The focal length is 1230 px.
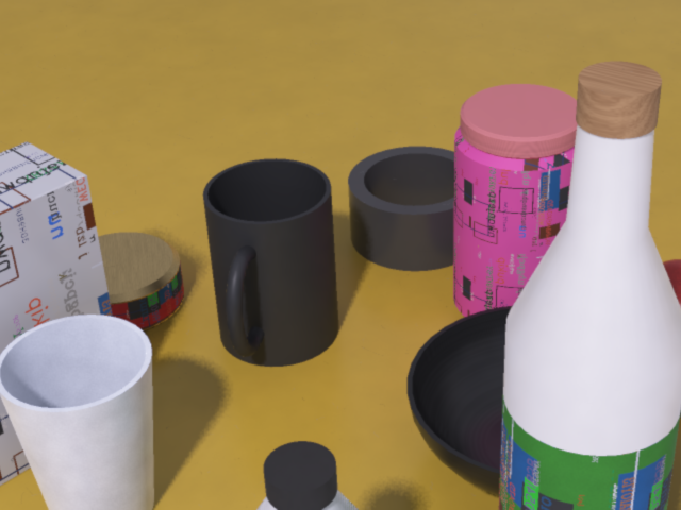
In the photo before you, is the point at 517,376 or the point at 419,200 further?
the point at 419,200

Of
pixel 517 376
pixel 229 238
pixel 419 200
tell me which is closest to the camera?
pixel 517 376

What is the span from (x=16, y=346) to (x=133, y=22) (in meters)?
0.691

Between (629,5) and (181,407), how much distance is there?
72.9cm

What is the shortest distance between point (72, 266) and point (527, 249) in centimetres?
27.8

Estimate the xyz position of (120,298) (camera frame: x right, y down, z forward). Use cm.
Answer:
(-14.4, 2.8, 81.3)

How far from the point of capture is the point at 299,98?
44.12 inches

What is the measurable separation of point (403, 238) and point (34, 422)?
0.332 meters

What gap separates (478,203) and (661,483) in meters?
0.278

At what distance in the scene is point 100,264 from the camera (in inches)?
27.87

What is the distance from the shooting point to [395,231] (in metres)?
0.866

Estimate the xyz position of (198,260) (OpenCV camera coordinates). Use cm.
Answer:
(-10.4, 0.4, 90.5)

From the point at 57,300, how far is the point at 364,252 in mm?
268

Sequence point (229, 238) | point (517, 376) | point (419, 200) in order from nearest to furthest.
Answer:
point (517, 376) → point (229, 238) → point (419, 200)

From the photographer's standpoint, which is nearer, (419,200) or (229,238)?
(229,238)

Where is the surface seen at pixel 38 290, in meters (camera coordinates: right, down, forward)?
(-0.166, 0.020, 0.683)

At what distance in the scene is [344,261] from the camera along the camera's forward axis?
0.896 m

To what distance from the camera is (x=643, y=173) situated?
1.501 feet

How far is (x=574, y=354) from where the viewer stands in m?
0.482

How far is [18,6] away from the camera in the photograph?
4.371ft

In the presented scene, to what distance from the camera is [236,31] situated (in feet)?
4.113

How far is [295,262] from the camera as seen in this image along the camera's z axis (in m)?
0.757
